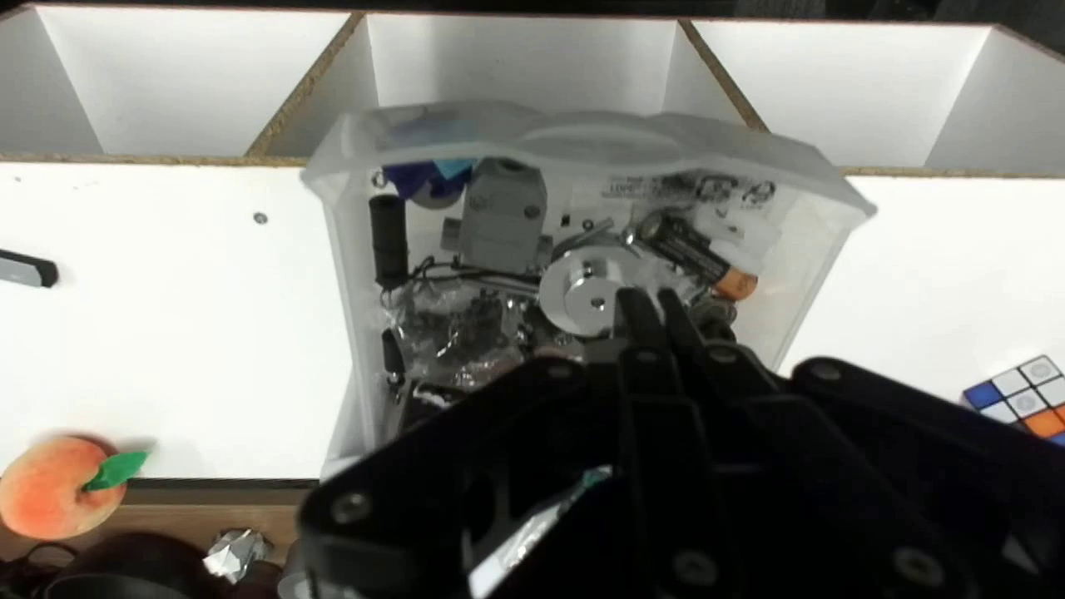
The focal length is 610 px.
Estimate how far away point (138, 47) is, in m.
0.601
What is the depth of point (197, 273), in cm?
37.9
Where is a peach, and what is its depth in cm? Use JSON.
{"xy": [50, 510], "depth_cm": 43.5}
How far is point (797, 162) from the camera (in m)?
0.184
